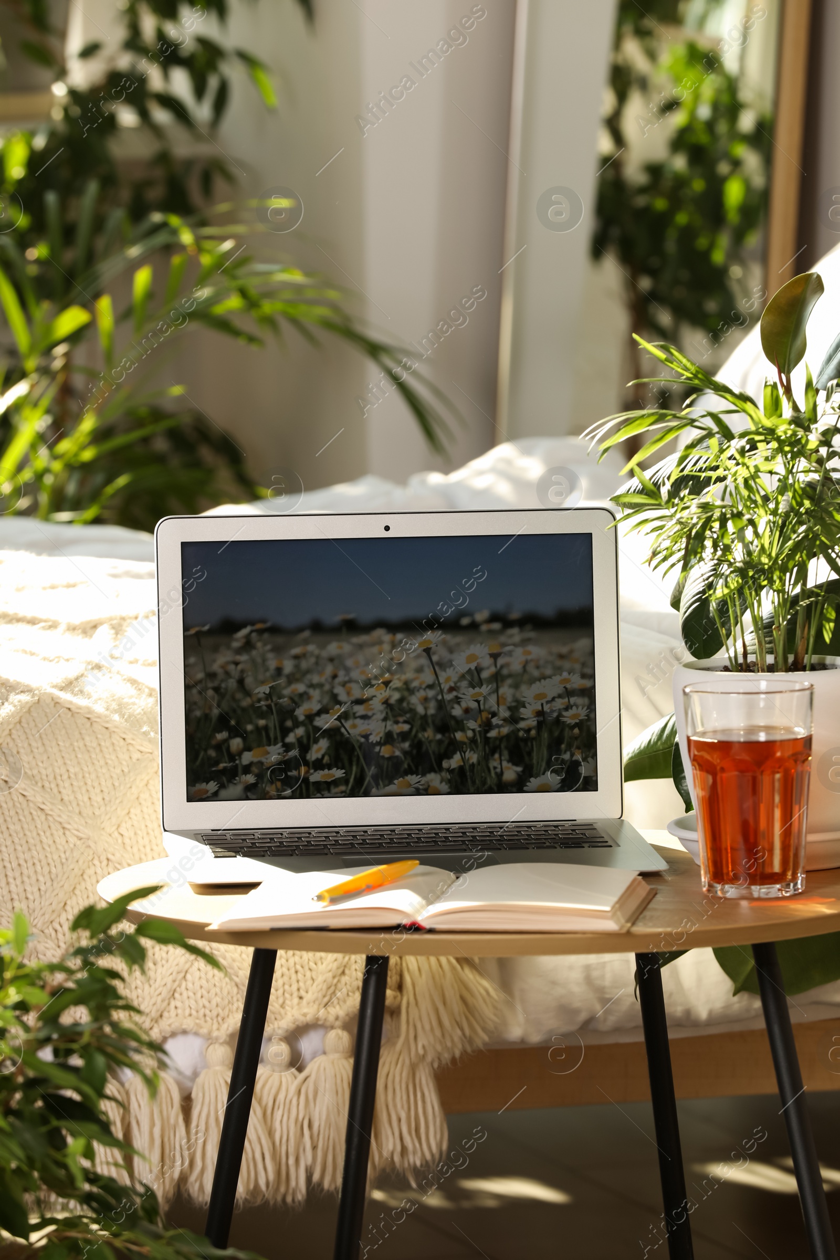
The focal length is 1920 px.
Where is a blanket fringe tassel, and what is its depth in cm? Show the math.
Position in the image: (212, 1133)
Endpoints: (207, 1045), (241, 1201)
Size in pixels = √((241 − 207)² + (1201 − 1045)²) = 160 px
True size ≈ 11.9 cm
Depth = focal length × true size / size in pixels = 1920 × 11.9 / 160 = 142.8 cm
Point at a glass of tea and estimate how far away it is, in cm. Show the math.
Position in the image: (751, 783)
Endpoints: (748, 677), (753, 896)
Size in pixels = √((753 − 748)² + (896 − 677)²) = 219 px
True size ≈ 14.0 cm
Depth = focal length × true size / size in pixels = 1920 × 14.0 / 219 = 122.7 cm
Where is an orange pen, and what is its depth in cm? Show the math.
Position in the image: (368, 880)
Endpoints: (313, 900), (418, 862)
Size in pixels = √((418 − 313)² + (900 − 862)²) = 112 px
True size ≈ 7.1 cm
Depth = focal length × true size / size in pixels = 1920 × 7.1 / 112 = 121.7 cm
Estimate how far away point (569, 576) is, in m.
1.408
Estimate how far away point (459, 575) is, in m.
1.417
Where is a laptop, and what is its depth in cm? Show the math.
Position in the image: (393, 690)
Endpoints: (163, 667), (620, 709)
Size in pixels = √((620 − 163)² + (709 − 667)²) = 459 px
True size ≈ 33.6 cm
Depth = focal length × true size / size in pixels = 1920 × 33.6 / 459 = 140.5 cm
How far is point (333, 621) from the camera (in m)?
1.423
